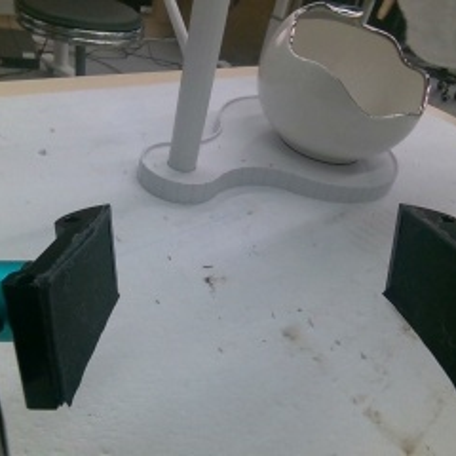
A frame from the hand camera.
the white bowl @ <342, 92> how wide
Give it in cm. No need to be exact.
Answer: 13 centimeters
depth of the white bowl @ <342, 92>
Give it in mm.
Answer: 283 millimeters
